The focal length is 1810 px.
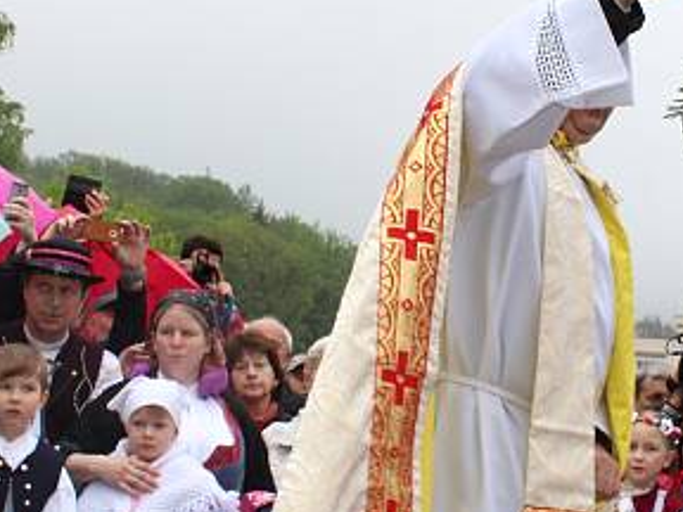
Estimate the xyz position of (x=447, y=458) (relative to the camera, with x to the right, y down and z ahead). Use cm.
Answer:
(25, 47, 421)

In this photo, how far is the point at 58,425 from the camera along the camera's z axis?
7306 mm

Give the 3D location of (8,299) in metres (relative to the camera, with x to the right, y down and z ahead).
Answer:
(-1.47, 0.19, 8.15)

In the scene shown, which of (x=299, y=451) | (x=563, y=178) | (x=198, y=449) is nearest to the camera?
(x=299, y=451)

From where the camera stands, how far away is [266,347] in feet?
27.1

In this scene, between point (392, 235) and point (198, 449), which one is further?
point (198, 449)

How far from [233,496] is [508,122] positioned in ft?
11.7

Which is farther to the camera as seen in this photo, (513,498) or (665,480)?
(665,480)

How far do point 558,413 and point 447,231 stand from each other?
25.7 inches

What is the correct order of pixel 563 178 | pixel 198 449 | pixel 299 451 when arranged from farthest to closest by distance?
1. pixel 198 449
2. pixel 563 178
3. pixel 299 451

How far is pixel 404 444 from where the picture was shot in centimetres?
380

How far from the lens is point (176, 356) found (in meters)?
7.37

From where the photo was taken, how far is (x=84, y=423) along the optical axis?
7.19 meters

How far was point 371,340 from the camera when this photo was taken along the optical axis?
3.85 meters

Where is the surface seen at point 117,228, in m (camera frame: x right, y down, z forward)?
(-1.03, -0.13, 8.49)

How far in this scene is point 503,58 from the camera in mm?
3791

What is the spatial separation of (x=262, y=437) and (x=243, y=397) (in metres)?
0.27

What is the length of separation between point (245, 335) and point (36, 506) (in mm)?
2003

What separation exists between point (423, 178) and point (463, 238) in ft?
1.47

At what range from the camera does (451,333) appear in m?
4.26

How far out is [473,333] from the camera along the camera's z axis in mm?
4279

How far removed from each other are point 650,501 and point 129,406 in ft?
7.26

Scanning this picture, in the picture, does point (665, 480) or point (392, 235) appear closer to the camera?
point (392, 235)
